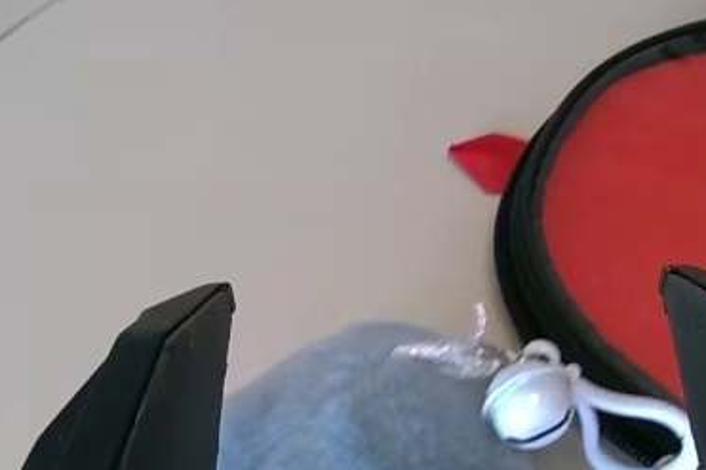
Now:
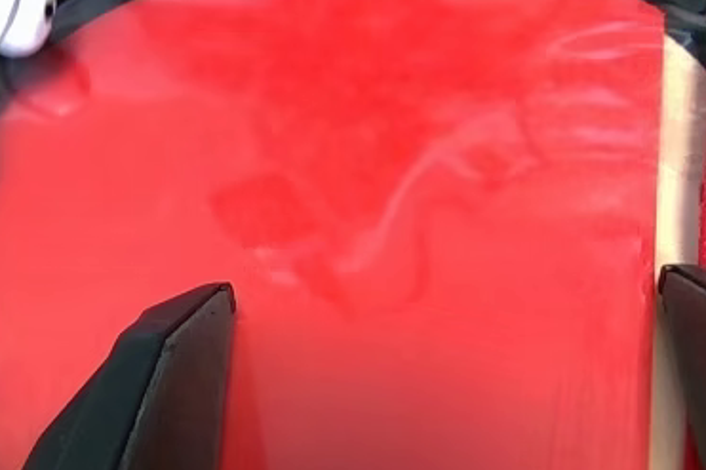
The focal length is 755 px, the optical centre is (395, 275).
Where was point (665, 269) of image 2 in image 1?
on the gripper
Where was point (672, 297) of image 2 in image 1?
on the gripper
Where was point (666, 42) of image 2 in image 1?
out of view
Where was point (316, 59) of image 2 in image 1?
out of view
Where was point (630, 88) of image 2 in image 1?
out of view
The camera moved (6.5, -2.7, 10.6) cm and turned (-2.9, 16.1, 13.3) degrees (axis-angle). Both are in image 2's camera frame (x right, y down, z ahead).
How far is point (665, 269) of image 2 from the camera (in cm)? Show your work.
In image 1: it moves with the camera, so can't triangulate
Depth by eye ≈ 11.9 cm
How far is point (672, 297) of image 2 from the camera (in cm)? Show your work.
In image 1: it moves with the camera, so can't triangulate
Depth by eye ≈ 11.7 cm
